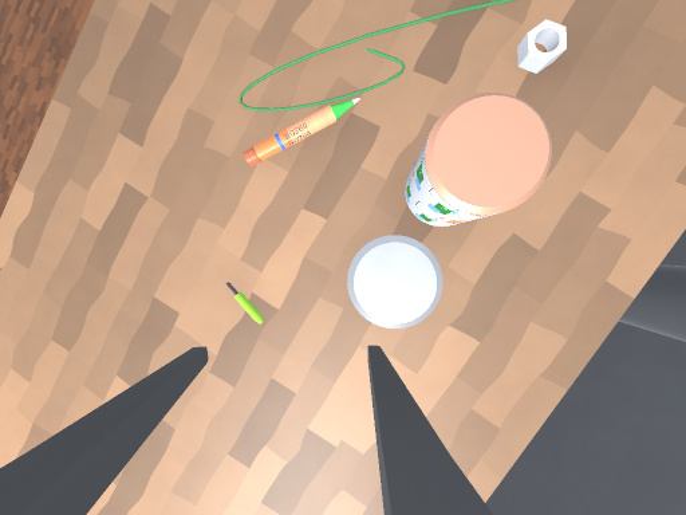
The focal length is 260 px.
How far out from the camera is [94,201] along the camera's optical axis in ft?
1.018

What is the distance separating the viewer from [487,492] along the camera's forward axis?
273mm

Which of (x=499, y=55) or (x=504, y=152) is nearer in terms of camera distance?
(x=504, y=152)

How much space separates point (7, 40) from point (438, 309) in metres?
1.992

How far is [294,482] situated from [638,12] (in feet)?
1.925

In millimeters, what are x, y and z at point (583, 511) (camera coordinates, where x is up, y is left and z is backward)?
(-425, -403, -434)

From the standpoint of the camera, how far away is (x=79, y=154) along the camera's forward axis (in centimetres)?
31.0

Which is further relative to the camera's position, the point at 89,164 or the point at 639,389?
the point at 639,389

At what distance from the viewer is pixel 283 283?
28.8 centimetres

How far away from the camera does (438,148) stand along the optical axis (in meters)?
0.159

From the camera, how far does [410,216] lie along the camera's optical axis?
10.60 inches

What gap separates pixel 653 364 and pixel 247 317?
687mm

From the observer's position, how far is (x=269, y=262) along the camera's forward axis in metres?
0.289

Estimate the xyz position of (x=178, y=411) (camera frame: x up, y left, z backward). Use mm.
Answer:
(-184, 197, -310)

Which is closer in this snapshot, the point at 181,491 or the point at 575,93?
the point at 575,93

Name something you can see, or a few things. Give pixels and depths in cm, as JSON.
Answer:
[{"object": "nut", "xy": [545, 38], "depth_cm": 24.1}, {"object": "plug", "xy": [247, 305], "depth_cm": 28.5}, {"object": "can", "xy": [394, 282], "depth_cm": 14.2}, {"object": "marker", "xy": [296, 132], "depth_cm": 26.3}]

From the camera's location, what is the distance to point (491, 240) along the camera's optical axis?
10.29 inches

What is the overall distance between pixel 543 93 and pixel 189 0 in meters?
0.385
